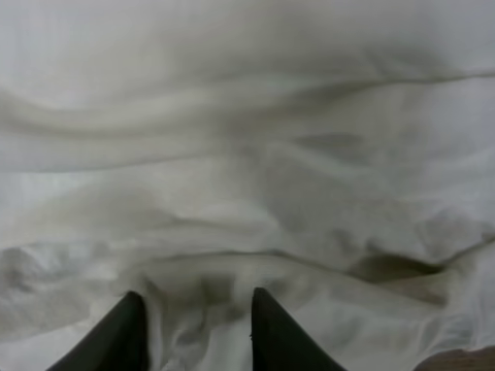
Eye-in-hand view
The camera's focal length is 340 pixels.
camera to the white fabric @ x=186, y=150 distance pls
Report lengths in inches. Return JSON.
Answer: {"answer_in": 3.9}
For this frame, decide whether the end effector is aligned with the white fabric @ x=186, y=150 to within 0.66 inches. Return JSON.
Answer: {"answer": false}
